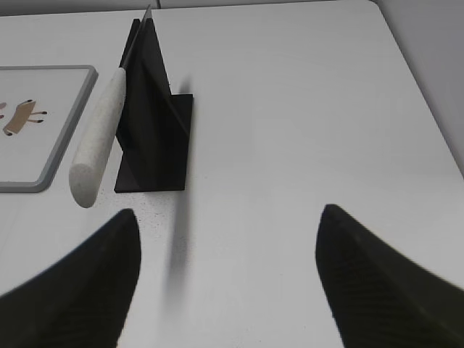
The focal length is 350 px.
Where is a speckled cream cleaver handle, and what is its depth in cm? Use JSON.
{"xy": [92, 154], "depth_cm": 24.4}
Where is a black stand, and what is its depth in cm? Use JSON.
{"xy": [154, 128], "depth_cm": 38.6}
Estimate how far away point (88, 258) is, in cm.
8.6
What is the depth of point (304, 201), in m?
0.38
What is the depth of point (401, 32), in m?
0.56
